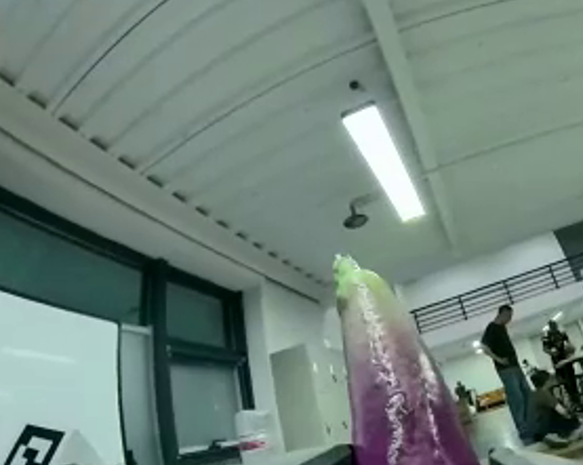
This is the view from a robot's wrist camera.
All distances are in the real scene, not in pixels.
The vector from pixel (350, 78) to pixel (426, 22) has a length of 0.55 metres.
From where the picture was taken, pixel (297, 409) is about 2.61 metres away.
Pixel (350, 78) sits 1.92 metres from the camera.
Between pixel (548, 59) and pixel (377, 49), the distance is 1.19 metres.
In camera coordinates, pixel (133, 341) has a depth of 2.42 metres.
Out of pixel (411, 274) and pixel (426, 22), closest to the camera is pixel (426, 22).
